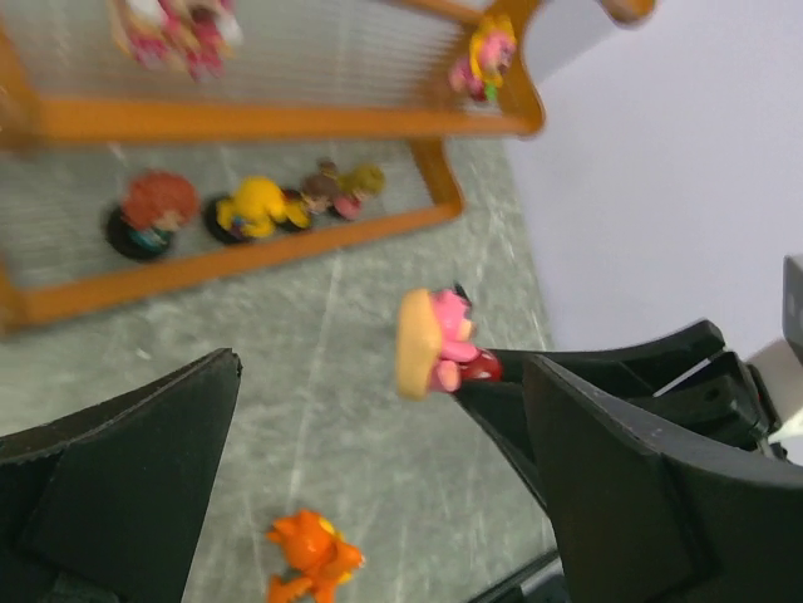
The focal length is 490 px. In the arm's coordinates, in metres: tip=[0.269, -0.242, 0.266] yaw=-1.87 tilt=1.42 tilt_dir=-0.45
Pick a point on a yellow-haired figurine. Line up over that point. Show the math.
Yellow-haired figurine: at (478, 72)
Where the gripper would land: (113, 458)
Offset right in the picture ≈ 0.154 m
Offset up in the picture ≈ 0.324 m
Picture right, in the arm's axes = (cos(yaw), sin(yaw)) = (cos(-1.87), sin(-1.87)) = (-0.295, -0.956)
Picture up, in the arm's axes = (-sin(yaw), cos(yaw)) = (0.956, -0.295)
Move = offset right × picture right + offset up × picture up = 0.154 × (-0.295, -0.956) + 0.324 × (0.956, -0.295) = (0.264, -0.243) m
Goal = tip + move = (0.269, -0.242) + (0.264, -0.243) = (0.533, -0.485) m
Distance to move = √(0.264² + (-0.243)²) = 0.359 m
Already lined up (within 0.02 m)? 0.359 ≥ 0.02, so no
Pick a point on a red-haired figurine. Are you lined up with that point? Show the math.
Red-haired figurine: at (159, 204)
Where the gripper would land: (113, 458)
Offset right in the picture ≈ -0.031 m, after correcting for the viewing angle (in raw pixels, the point is right of the landing spot)
Offset up in the picture ≈ 0.142 m
Picture right, in the arm's axes = (cos(yaw), sin(yaw)) = (cos(-1.87), sin(-1.87)) = (-0.295, -0.956)
Picture up, in the arm's axes = (-sin(yaw), cos(yaw)) = (0.956, -0.295)
Move = offset right × picture right + offset up × picture up = -0.031 × (-0.295, -0.956) + 0.142 × (0.956, -0.295) = (0.145, -0.012) m
Goal = tip + move = (0.269, -0.242) + (0.145, -0.012) = (0.414, -0.254) m
Distance to move = √(0.145² + (-0.012)²) = 0.145 m
Lined up (within 0.02 m)? 0.145 ≥ 0.02, so no
